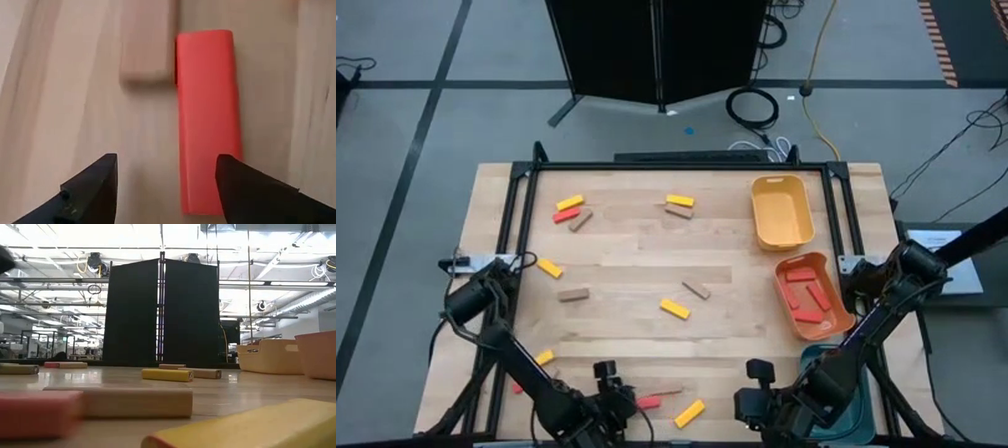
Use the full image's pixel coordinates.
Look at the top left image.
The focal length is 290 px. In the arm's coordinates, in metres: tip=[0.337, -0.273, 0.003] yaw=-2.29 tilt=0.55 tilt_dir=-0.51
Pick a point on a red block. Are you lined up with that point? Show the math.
Red block: at (208, 118)
Going straight down, the gripper lands at: (171, 172)
Gap right in the picture ~ 0.016 m
Gap up in the picture ~ 0.022 m
Picture right, in the arm's axes = (cos(yaw), sin(yaw)) = (cos(-2.29), sin(-2.29)) = (-0.659, -0.752)
Picture up, in the arm's axes = (-sin(yaw), cos(yaw)) = (0.752, -0.659)
Move = gap right * picture right + gap up * picture up = 0.016 * (-0.659, -0.752) + 0.022 * (0.752, -0.659) = (0.006, -0.027) m
Target = tip + move = (0.337, -0.273) + (0.006, -0.027) = (0.343, -0.300) m
Distance to move = sqrt(0.006**2 + (-0.027)**2) = 0.028 m
Lined up (within 0.02 m)? 0.028 >= 0.02, so no
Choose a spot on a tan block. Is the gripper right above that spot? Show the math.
Tan block: at (151, 14)
Going straight down, the gripper lands at: (171, 172)
Gap right in the picture ~ -0.008 m
Gap up in the picture ~ 0.073 m
Picture right, in the arm's axes = (cos(yaw), sin(yaw)) = (cos(-2.29), sin(-2.29)) = (-0.659, -0.752)
Picture up, in the arm's axes = (-sin(yaw), cos(yaw)) = (0.752, -0.659)
Move = gap right * picture right + gap up * picture up = -0.008 * (-0.659, -0.752) + 0.073 * (0.752, -0.659) = (0.060, -0.042) m
Target = tip + move = (0.337, -0.273) + (0.060, -0.042) = (0.397, -0.315) m
Distance to move = sqrt(0.060**2 + (-0.042)**2) = 0.073 m
Lined up (within 0.02 m)? 0.073 >= 0.02, so no
